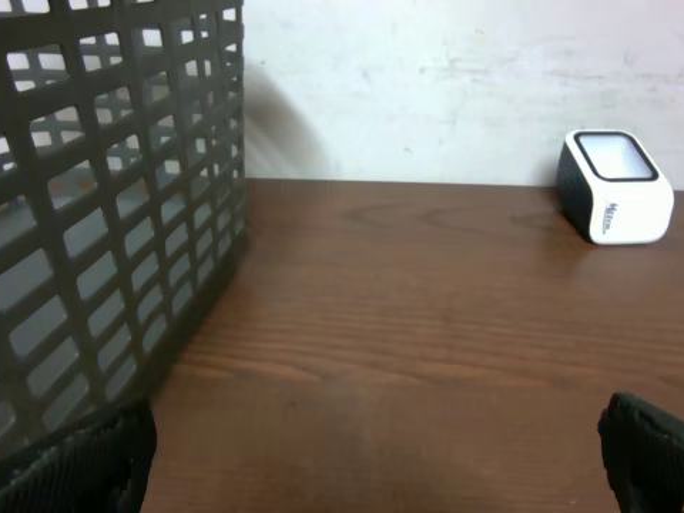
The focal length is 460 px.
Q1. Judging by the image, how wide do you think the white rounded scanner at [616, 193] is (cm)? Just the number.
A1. 11.5

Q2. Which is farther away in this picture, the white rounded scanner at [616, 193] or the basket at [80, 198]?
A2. white rounded scanner

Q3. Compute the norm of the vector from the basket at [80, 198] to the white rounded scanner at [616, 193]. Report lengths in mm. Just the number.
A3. 448

